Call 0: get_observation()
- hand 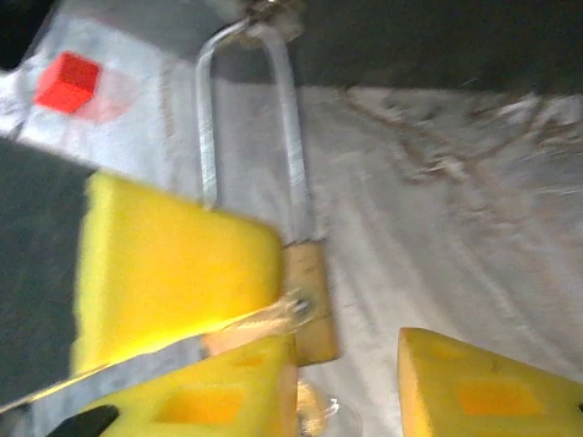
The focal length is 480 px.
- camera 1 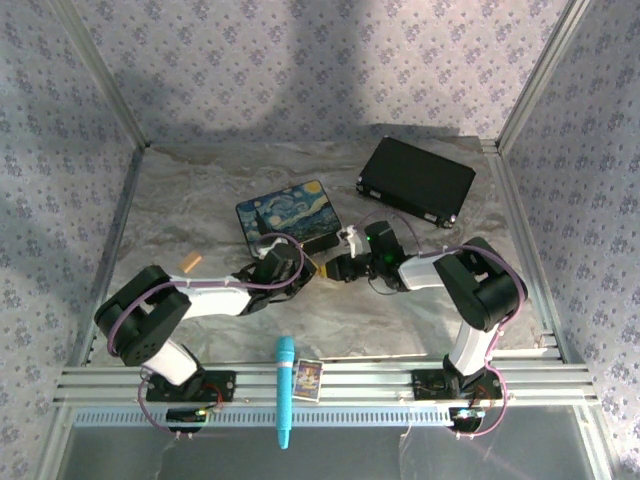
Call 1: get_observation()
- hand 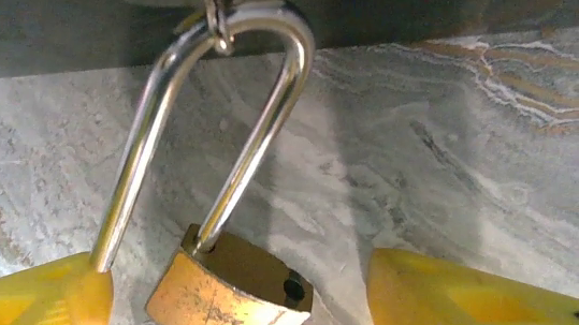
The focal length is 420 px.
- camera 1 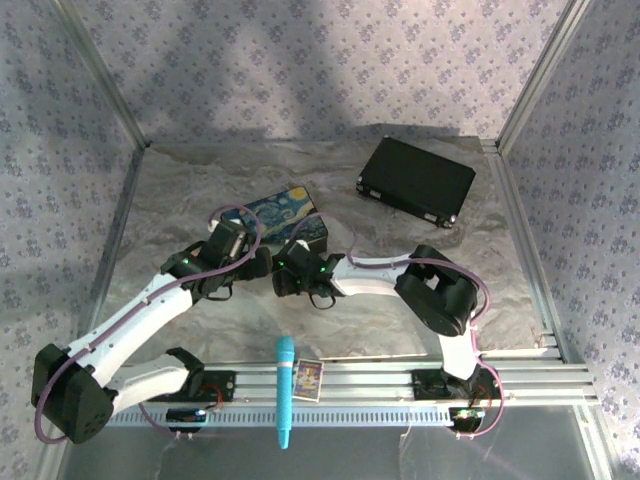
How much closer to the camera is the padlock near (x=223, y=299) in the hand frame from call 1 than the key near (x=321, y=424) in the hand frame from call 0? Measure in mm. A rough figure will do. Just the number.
57
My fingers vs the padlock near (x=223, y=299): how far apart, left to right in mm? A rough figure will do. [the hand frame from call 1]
4 left
